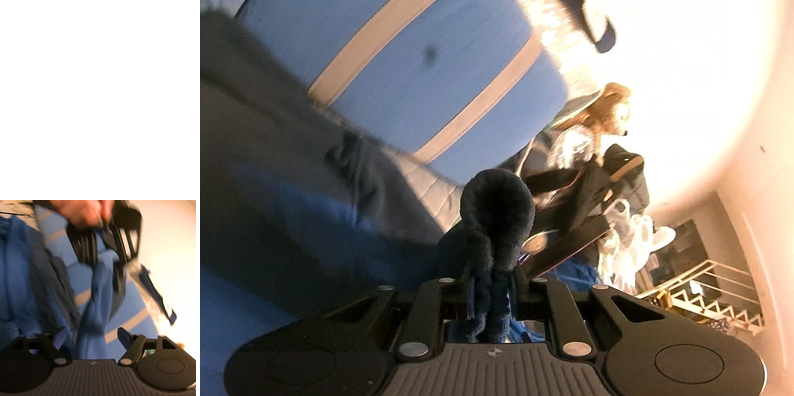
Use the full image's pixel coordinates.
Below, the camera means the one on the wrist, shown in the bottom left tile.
Operator: between the blue fleece garment @ (2, 284) and point (159, 234) which is further from camera
Robot: Point (159, 234)
Operator: Which is more close to camera, point (64, 242) or point (81, 245)?
Robot: Point (81, 245)
Operator: In the actual world, point (81, 245) is how far from the blue fleece garment @ (2, 284)?
Robot: Around 18.4 centimeters
Operator: Point (54, 228) — depth?
Robot: Around 50.5 centimeters
